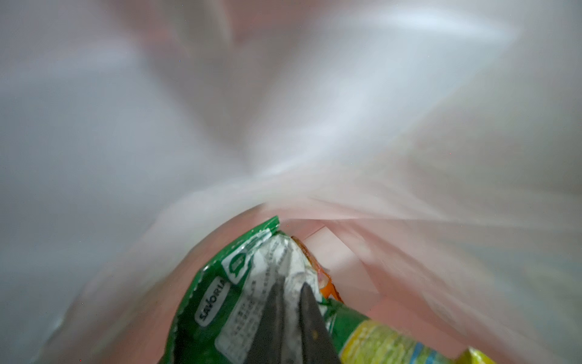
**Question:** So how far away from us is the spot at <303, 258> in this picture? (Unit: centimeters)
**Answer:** 10.1 cm

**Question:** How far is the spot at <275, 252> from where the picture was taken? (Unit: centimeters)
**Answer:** 10.0 cm

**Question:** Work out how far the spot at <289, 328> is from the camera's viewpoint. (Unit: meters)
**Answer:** 0.079 m

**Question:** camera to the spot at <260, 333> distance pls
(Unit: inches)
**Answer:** 2.6 in

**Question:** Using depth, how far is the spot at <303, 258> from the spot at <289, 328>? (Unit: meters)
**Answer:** 0.029 m

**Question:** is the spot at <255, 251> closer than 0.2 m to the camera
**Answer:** yes

